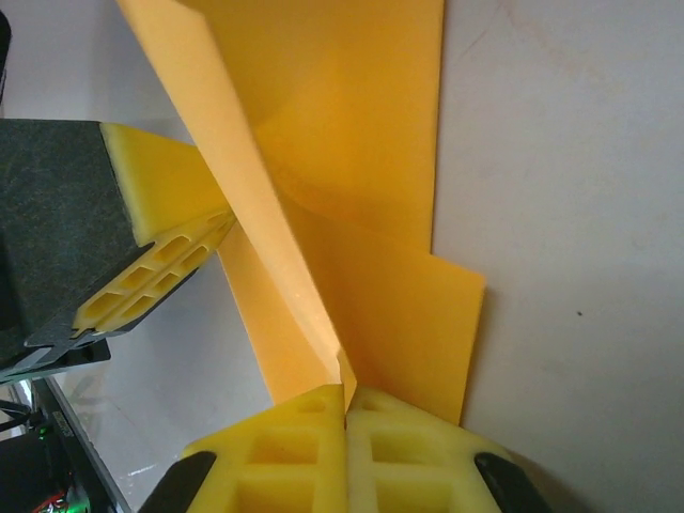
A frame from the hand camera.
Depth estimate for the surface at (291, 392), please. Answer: about 12.3 cm
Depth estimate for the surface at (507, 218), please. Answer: about 7.6 cm
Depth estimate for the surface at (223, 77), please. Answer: about 10.8 cm
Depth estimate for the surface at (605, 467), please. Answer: about 6.7 cm
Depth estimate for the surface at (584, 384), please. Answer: about 6.9 cm
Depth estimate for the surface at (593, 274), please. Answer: about 6.7 cm
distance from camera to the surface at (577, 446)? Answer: about 7.0 cm
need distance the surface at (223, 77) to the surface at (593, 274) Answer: about 9.6 cm
